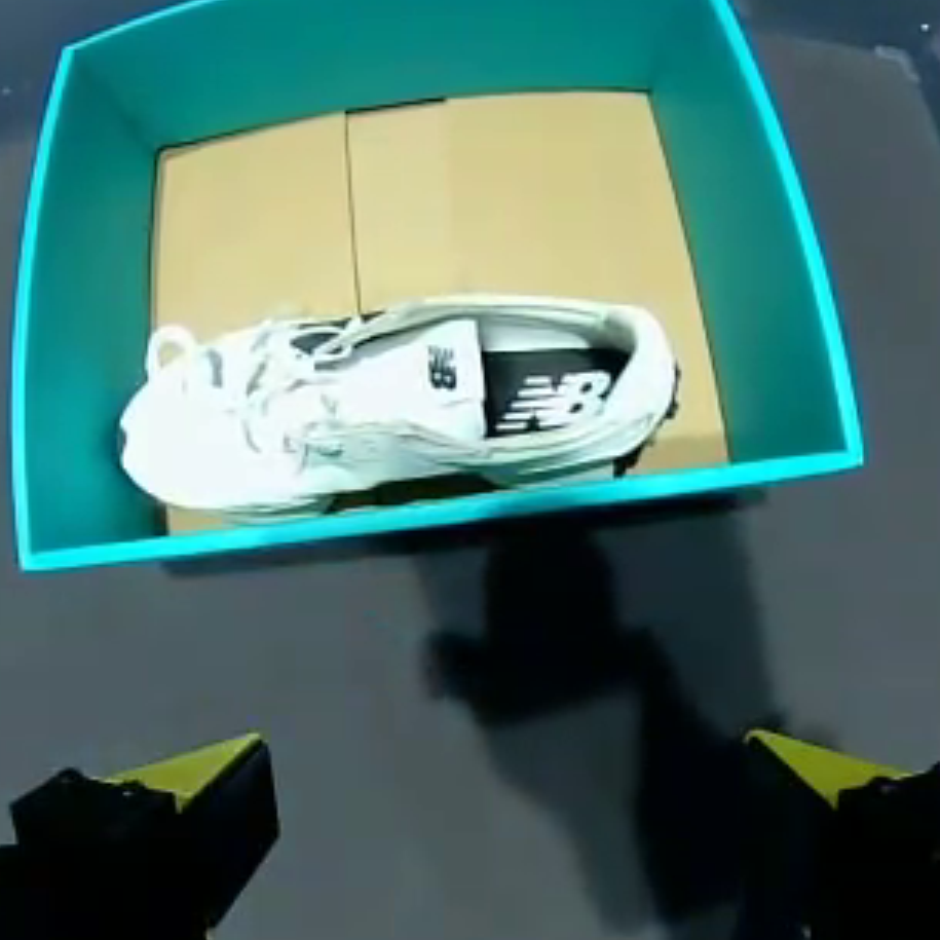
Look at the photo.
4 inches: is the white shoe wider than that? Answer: nope
